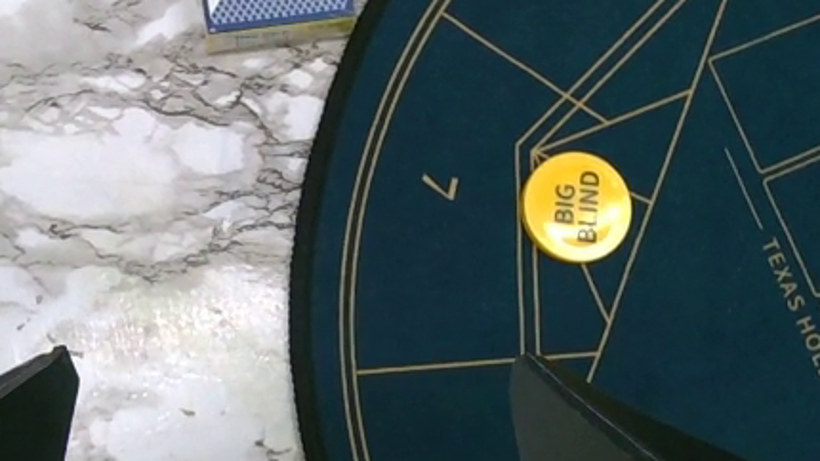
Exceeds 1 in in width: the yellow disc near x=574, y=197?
Yes

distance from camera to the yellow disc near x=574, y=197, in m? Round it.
0.34 m

